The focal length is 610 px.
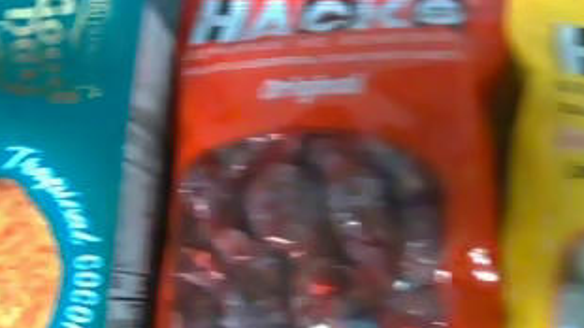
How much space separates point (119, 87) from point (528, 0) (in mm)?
125

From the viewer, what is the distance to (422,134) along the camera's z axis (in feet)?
0.571

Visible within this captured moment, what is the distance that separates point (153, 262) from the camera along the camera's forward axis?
0.618ft

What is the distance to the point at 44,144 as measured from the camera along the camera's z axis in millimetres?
173

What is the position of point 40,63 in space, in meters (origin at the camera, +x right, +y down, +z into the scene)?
(-0.075, -0.030, 0.180)

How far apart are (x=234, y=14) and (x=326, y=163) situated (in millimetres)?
68

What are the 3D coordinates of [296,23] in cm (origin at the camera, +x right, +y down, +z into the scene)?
(0.1, -4.6, 20.1)

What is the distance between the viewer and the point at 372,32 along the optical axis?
0.189m

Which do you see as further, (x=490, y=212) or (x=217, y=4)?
(x=217, y=4)

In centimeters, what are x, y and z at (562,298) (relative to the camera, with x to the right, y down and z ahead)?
(7.0, 3.5, 16.0)

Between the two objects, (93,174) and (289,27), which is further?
(289,27)

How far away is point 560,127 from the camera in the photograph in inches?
6.65

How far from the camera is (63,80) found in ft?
0.583

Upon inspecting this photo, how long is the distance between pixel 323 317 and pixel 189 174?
59 millimetres

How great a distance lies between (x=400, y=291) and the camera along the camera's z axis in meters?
0.165

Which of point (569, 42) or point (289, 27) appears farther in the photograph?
point (289, 27)

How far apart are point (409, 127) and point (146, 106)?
0.259ft

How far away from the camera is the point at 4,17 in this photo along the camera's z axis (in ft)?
0.608

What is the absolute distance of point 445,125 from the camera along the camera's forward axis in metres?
0.174

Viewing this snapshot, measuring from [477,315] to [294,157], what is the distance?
6.6 cm

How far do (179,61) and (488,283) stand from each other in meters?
0.118
